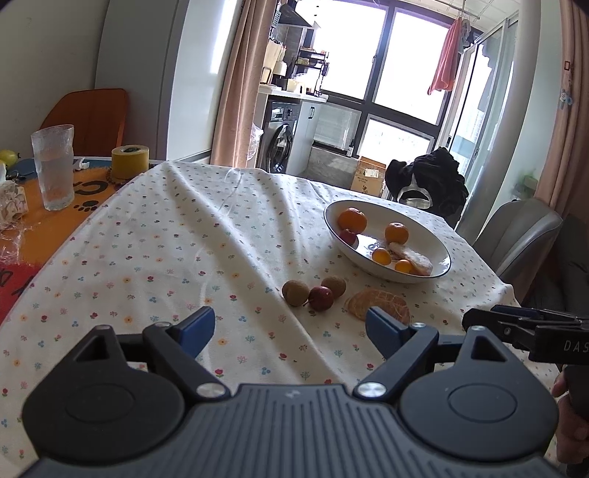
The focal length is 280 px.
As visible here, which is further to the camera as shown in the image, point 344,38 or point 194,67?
point 344,38

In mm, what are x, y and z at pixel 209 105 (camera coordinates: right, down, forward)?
(-366, -627, 1073)

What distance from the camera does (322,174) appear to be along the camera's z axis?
3.006 metres

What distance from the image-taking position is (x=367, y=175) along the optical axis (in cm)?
251.3

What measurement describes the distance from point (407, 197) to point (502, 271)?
0.621 metres

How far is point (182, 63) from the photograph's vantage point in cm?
78.7

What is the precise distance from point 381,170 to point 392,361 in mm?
2642

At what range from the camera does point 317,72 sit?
97.04 inches

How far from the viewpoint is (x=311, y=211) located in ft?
1.582

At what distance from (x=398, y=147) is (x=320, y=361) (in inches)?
117.41

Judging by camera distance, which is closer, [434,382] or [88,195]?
[434,382]

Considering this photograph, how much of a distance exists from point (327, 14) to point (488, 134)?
208.2cm

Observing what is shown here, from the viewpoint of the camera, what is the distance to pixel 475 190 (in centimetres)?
120.8

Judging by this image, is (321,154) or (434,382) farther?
(321,154)

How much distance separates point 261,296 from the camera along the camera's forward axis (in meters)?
0.273

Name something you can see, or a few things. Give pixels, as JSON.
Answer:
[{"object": "glass", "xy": [54, 166]}]

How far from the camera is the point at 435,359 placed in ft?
0.275

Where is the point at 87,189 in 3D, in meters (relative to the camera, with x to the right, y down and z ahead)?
(-0.372, -0.103, 0.391)
